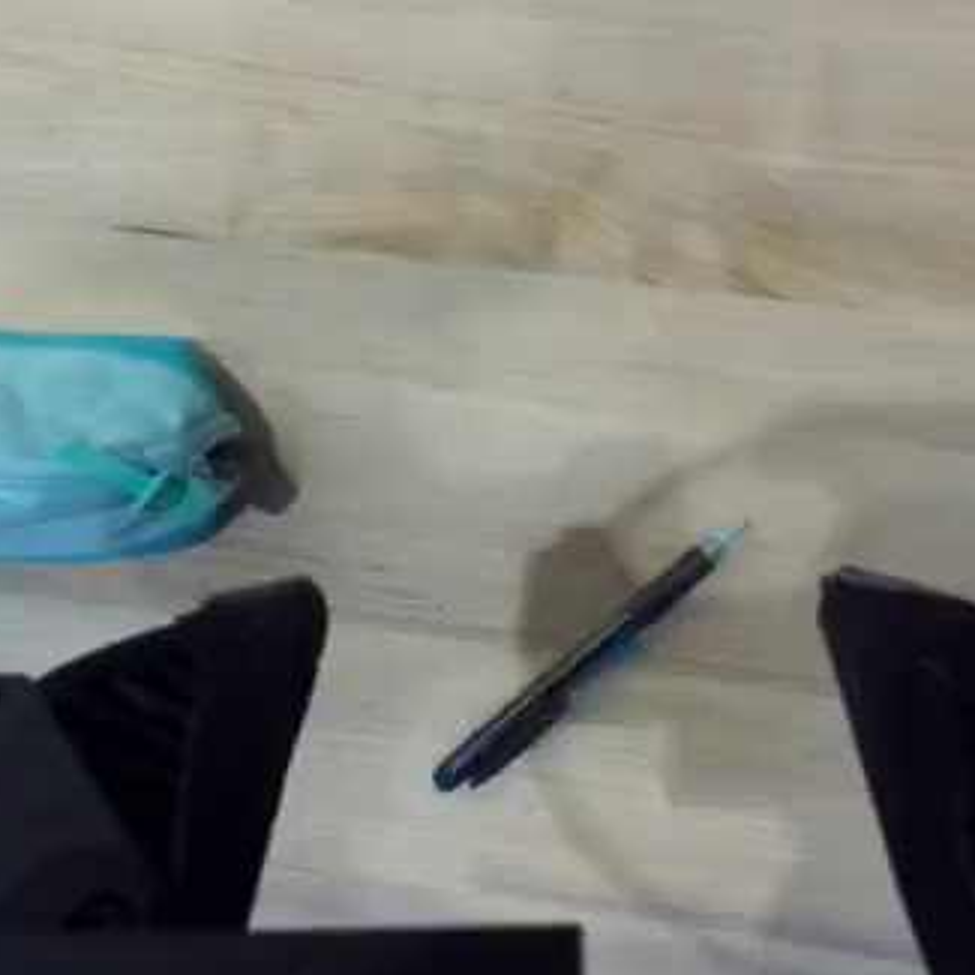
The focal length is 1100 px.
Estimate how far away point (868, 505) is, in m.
0.39
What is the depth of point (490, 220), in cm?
40.0
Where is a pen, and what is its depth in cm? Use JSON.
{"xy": [529, 715], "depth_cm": 39.3}
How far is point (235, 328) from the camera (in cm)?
41.2
